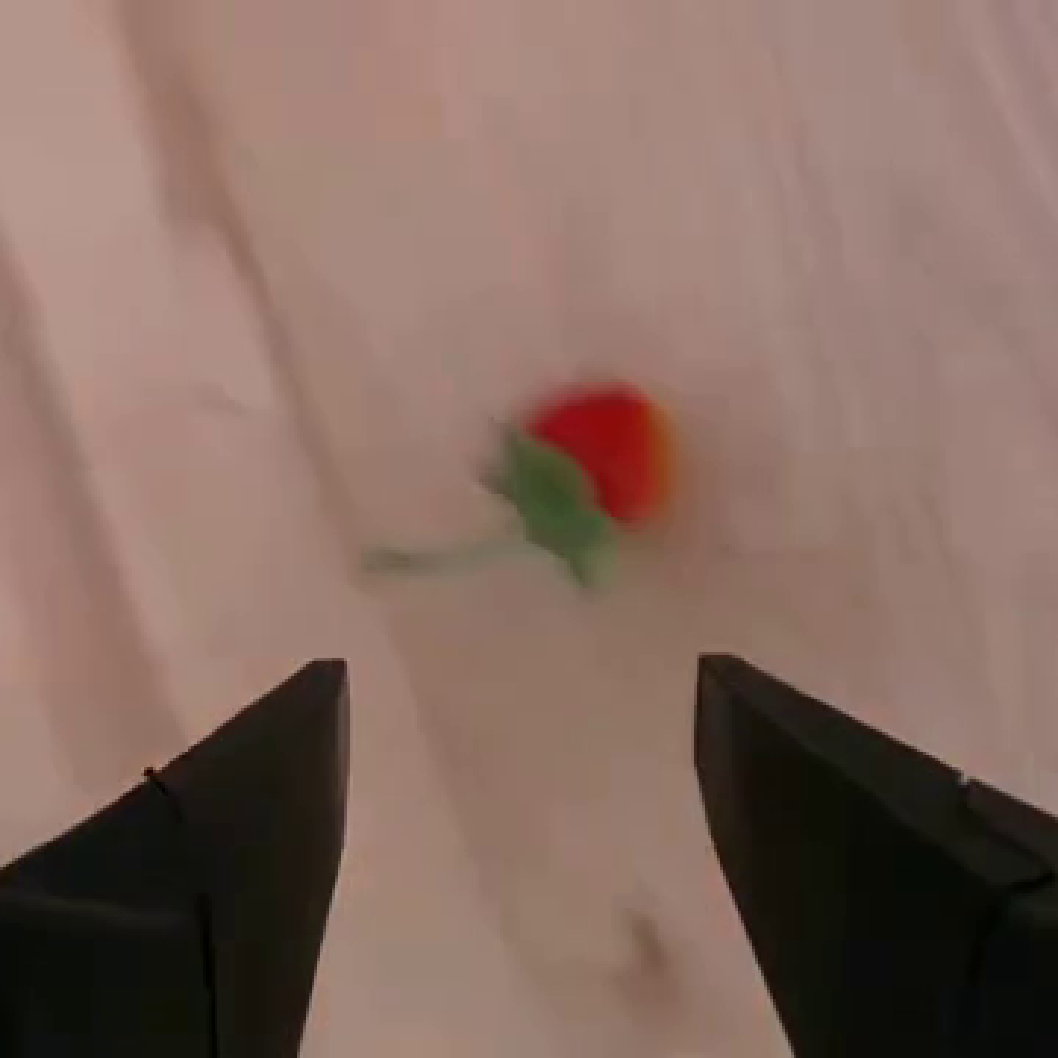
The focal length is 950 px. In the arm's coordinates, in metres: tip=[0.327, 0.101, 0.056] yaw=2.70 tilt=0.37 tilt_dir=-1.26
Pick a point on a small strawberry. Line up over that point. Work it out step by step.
Small strawberry: at (595, 456)
Spot straight below the gripper: (576, 610)
Error right in the image ~ 0.004 m
Error up in the image ~ 0.026 m
Image right, in the arm's axes = (cos(yaw), sin(yaw)) = (cos(2.70), sin(2.70)) = (-0.904, 0.427)
Image up, in the arm's axes = (-sin(yaw), cos(yaw)) = (-0.427, -0.904)
Move = error right * image right + error up * image up = 0.004 * (-0.904, 0.427) + 0.026 * (-0.427, -0.904) = (-0.015, -0.022) m
Target = tip + move = (0.327, 0.101) + (-0.015, -0.022) = (0.312, 0.079) m
Length of the move = sqrt((-0.015)**2 + (-0.022)**2) = 0.027 m
Lined up already (within 0.02 m)? 0.027 >= 0.02, so no
